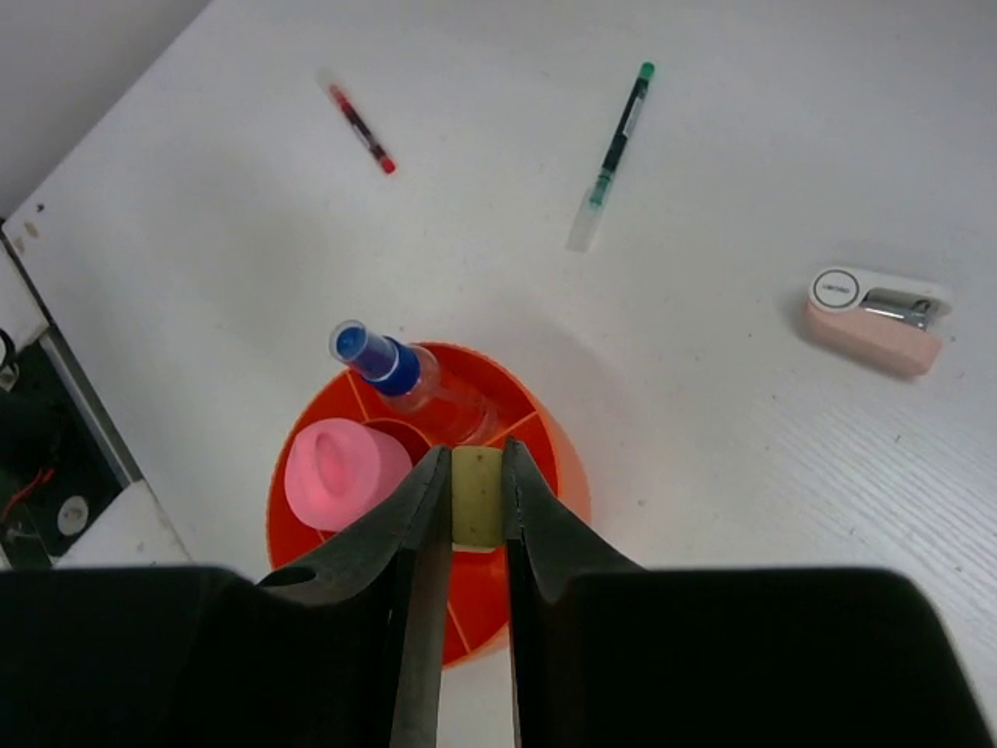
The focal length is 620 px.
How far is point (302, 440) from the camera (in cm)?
22.8
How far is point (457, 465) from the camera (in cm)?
14.1
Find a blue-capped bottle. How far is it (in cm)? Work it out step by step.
Location: (447, 412)
Opposite edges: (393, 408), (434, 357)
Apparent span = √((434 − 393)² + (408 − 357)²) = 65 px
Real span ≈ 2.9 cm
Depth = focal length × real span / apparent span = 620 × 2.9 / 65 = 27.7 cm
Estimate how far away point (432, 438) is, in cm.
26.3
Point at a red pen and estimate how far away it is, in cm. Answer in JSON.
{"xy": [337, 94], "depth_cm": 51.6}
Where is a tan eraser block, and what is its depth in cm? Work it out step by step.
Location: (475, 466)
Opposite edges: (478, 448), (478, 549)
Apparent span = 549 − 448 = 101 px
Real span ≈ 2.3 cm
Depth = focal length × real span / apparent span = 620 × 2.3 / 101 = 14.1 cm
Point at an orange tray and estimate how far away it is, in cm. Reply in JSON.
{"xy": [479, 591], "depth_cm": 27.0}
